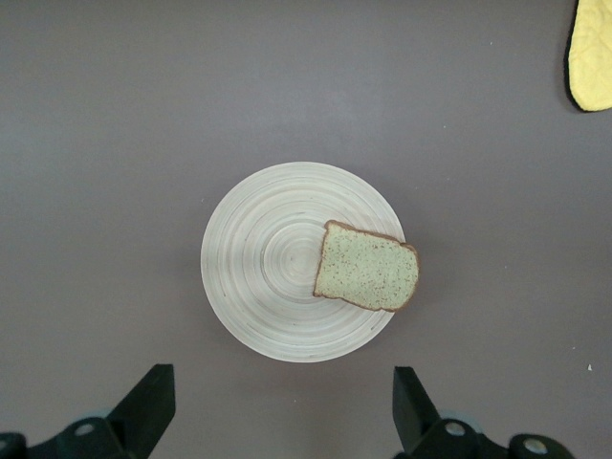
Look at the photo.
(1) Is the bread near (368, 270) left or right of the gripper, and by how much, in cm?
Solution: 9.4 centimeters right.
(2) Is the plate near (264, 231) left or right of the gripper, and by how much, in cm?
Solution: 5.6 centimeters left.
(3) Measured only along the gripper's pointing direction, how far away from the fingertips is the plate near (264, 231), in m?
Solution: 0.390 meters.
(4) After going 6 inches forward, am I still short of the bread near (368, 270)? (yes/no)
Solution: Yes.
